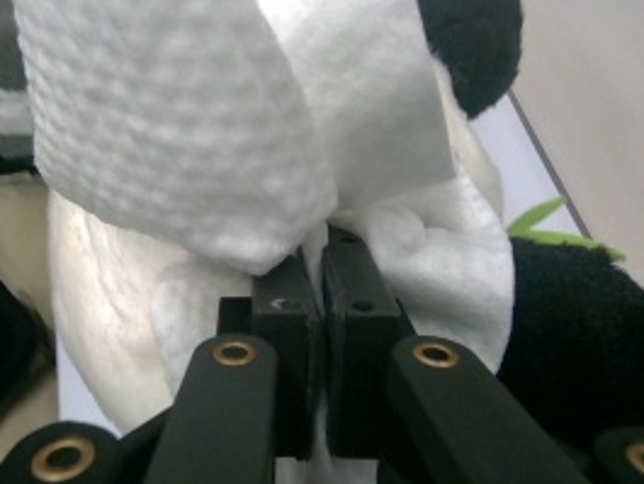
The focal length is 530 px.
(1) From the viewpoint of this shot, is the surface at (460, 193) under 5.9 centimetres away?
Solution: nope
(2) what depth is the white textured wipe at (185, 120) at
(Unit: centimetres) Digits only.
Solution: 7.5
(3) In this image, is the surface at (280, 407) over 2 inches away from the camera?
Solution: yep
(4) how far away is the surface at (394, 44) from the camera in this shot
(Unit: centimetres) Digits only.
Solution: 8.6
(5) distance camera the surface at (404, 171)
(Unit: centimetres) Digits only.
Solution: 10.4
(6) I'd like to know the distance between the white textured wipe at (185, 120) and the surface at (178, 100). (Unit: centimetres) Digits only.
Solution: 0.3
